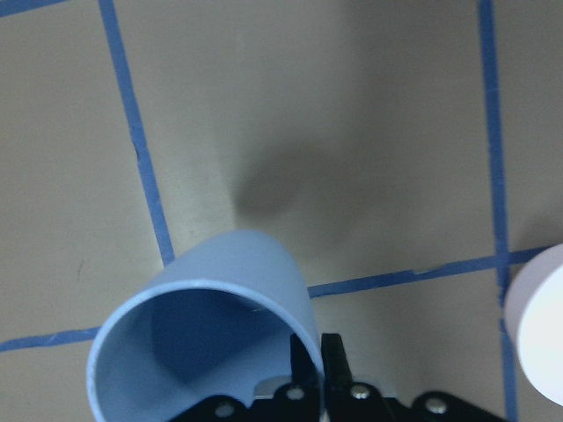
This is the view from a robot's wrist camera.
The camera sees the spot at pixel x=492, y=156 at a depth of 0.281 metres.
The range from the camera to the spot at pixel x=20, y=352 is 0.322 metres.
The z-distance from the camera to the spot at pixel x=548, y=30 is 0.262 metres.
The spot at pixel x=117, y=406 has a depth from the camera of 0.134 metres.
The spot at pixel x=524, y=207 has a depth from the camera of 0.287 metres.
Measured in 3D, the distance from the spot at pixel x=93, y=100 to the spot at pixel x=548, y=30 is 0.305 metres.
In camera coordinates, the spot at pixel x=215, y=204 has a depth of 0.294 metres.
